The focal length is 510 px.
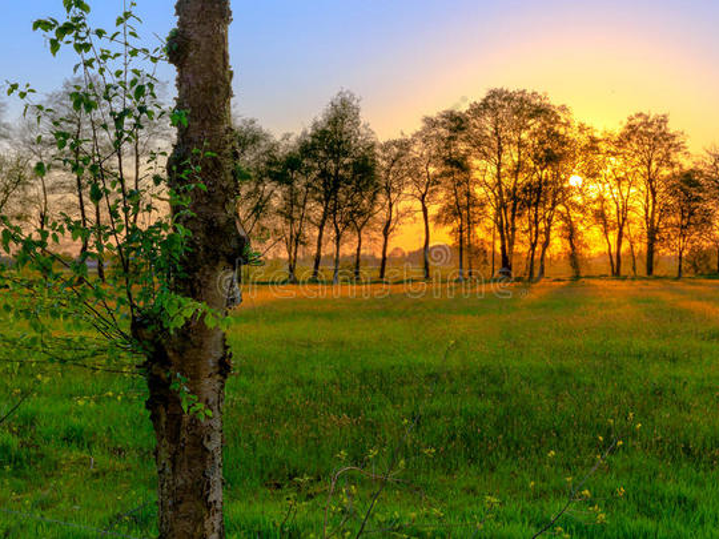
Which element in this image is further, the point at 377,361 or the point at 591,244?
the point at 591,244

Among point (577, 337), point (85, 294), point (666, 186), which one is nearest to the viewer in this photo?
point (85, 294)

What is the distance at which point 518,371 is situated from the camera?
1301 centimetres

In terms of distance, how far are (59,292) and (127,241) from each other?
0.54 m

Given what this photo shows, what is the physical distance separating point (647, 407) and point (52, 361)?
418 inches

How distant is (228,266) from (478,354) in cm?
1261

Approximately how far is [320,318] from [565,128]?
138ft

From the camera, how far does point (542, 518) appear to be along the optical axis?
5991 millimetres

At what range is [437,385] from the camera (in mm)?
12041

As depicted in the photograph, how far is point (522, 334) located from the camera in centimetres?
1947

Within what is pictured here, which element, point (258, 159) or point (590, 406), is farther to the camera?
point (258, 159)

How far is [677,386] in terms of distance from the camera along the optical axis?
459 inches

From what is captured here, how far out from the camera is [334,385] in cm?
1226

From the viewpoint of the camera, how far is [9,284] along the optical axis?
3413 mm

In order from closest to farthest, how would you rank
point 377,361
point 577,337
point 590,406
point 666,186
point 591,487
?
point 591,487 → point 590,406 → point 377,361 → point 577,337 → point 666,186

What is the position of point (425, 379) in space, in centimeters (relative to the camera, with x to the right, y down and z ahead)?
(161, 270, 1245)

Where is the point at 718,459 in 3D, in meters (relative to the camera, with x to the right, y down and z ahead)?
(5.65, 3.00, 7.90)

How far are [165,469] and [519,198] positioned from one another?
188ft

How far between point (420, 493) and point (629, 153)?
6961cm

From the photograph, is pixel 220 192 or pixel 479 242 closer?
pixel 220 192

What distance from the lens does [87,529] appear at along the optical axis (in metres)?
5.42

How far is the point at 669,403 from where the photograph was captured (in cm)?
1054

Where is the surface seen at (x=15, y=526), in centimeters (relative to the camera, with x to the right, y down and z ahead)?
(-380, 284, 576)
